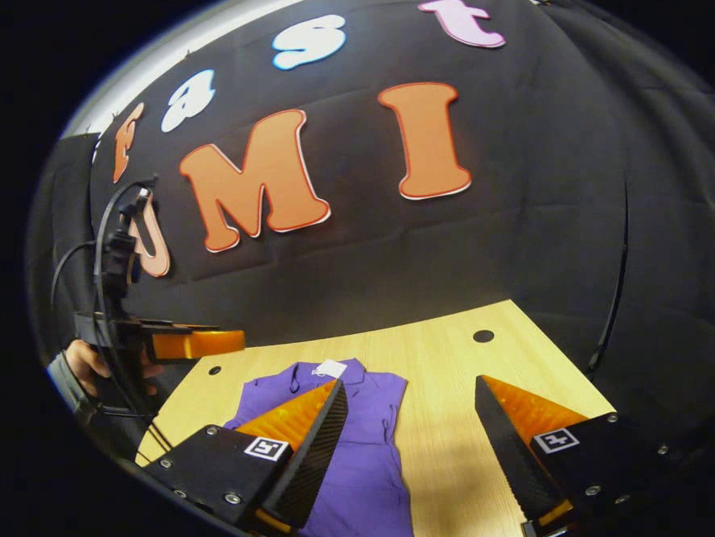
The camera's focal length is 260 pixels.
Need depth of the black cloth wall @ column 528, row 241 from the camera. 21.7 inches.
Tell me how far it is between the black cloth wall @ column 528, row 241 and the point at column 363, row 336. 21.7 inches.
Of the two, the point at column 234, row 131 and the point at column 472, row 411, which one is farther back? The point at column 234, row 131.
